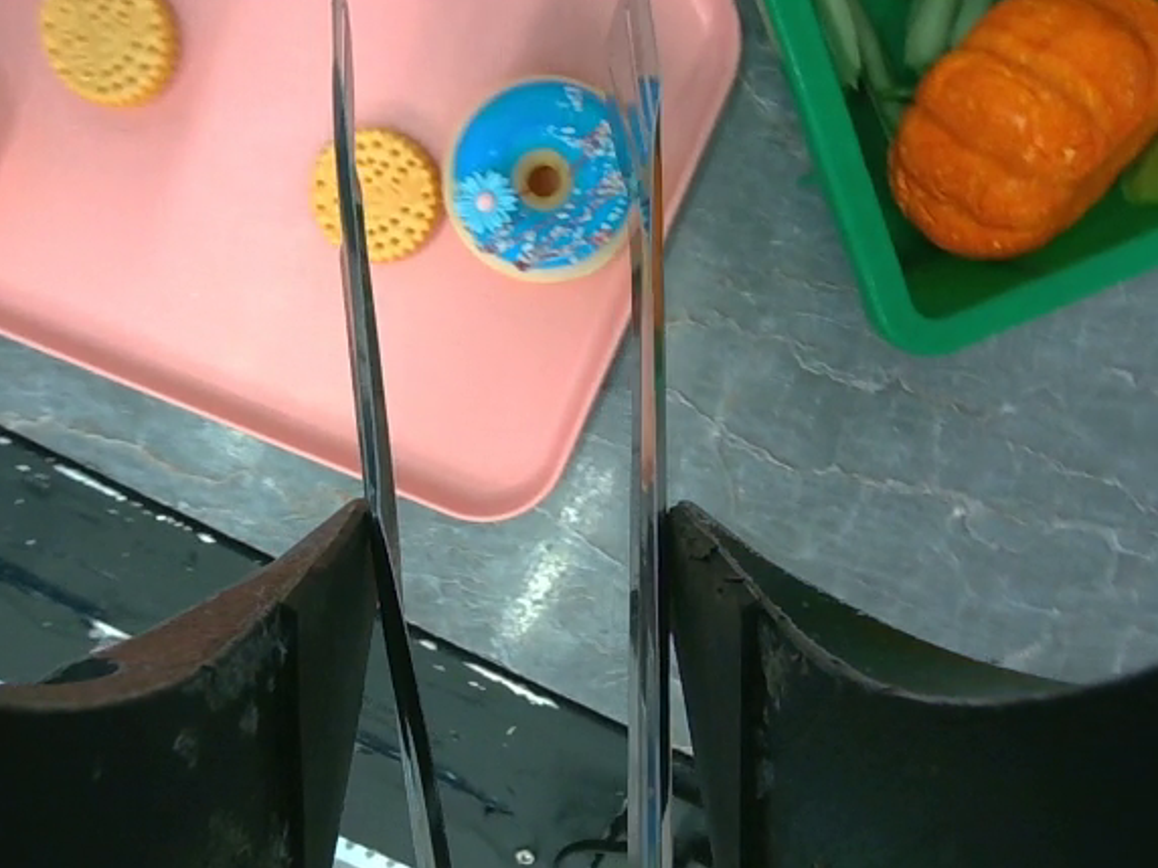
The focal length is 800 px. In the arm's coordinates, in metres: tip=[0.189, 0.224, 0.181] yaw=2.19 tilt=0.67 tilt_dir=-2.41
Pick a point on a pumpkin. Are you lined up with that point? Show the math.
Pumpkin: pixel (1027, 120)
Spot straight below the gripper: (560, 378)
Offset right in the image ≈ 0.127 m
Offset up in the image ≈ 0.082 m
Image right, in the arm's axes = (cos(yaw), sin(yaw)) = (cos(2.19), sin(2.19)) = (-0.580, 0.814)
Image up, in the arm's axes = (-sin(yaw), cos(yaw)) = (-0.814, -0.580)
Move = offset right · image right + offset up · image up = 0.127 · (-0.580, 0.814) + 0.082 · (-0.814, -0.580) = (-0.140, 0.056) m
Target = tip + move = (0.189, 0.224) + (-0.140, 0.056) = (0.049, 0.280) m
Distance to move = √((-0.140)² + 0.056²) = 0.151 m
Lined up (within 0.02 m)? 0.151 ≥ 0.02, so no
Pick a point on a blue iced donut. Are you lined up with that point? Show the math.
Blue iced donut: pixel (537, 199)
Spot straight below the gripper: (560, 378)
Offset right in the image ≈ -0.006 m
Offset up in the image ≈ 0.066 m
Image right, in the arm's axes = (cos(yaw), sin(yaw)) = (cos(2.19), sin(2.19)) = (-0.580, 0.814)
Image up, in the arm's axes = (-sin(yaw), cos(yaw)) = (-0.814, -0.580)
Move = offset right · image right + offset up · image up = -0.006 · (-0.580, 0.814) + 0.066 · (-0.814, -0.580) = (-0.050, -0.043) m
Target = tip + move = (0.189, 0.224) + (-0.050, -0.043) = (0.139, 0.181) m
Distance to move = √((-0.050)² + (-0.043)²) = 0.066 m
Lined up (within 0.02 m)? 0.066 ≥ 0.02, so no
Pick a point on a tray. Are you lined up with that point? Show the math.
Tray: pixel (144, 245)
Spot straight below the gripper: (560, 378)
Offset right in the image ≈ -0.162 m
Offset up in the image ≈ 0.053 m
Image right, in the arm's axes = (cos(yaw), sin(yaw)) = (cos(2.19), sin(2.19)) = (-0.580, 0.814)
Image up, in the arm's axes = (-sin(yaw), cos(yaw)) = (-0.814, -0.580)
Move = offset right · image right + offset up · image up = -0.162 · (-0.580, 0.814) + 0.053 · (-0.814, -0.580) = (0.051, -0.163) m
Target = tip + move = (0.189, 0.224) + (0.051, -0.163) = (0.240, 0.061) m
Distance to move = √(0.051² + (-0.163)²) = 0.171 m
Lined up (within 0.02 m)? 0.171 ≥ 0.02, so no
